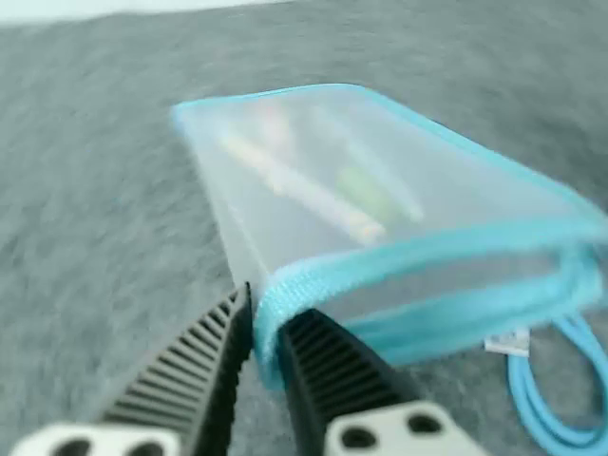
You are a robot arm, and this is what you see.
Tell me the distance between the camera and the spot at 190,413.
Options: 0.080 metres | 0.137 metres
0.080 metres

How far off is the spot at 127,437 from whoever took this picture?
Options: 0.155 metres | 0.071 metres | 0.337 metres | 0.033 metres
0.071 metres

Estimate depth: the spot at 45,392.
Options: 0.567 metres | 0.190 metres | 0.394 metres | 0.274 metres
0.190 metres

what is distance of the spot at 166,25 to the camera
Options: 0.201 metres | 0.323 metres
0.323 metres

